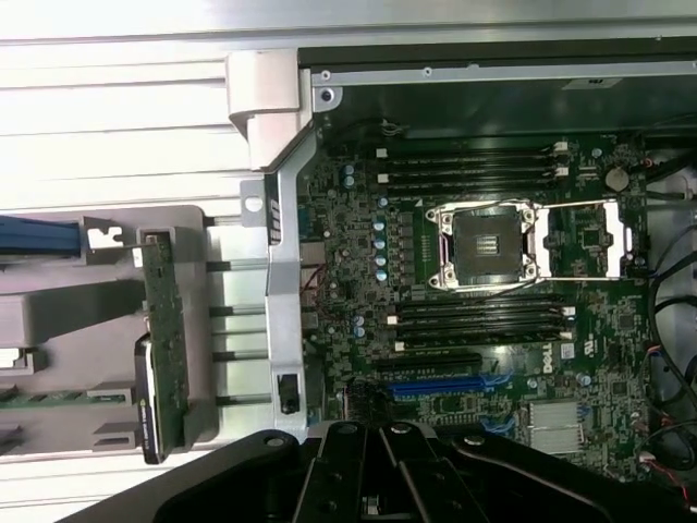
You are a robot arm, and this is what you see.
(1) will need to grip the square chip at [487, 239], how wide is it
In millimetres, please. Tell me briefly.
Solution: Around 58 millimetres, I'd say.
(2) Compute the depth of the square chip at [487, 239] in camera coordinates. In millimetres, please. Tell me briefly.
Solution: The square chip at [487, 239] sits about 361 millimetres away.
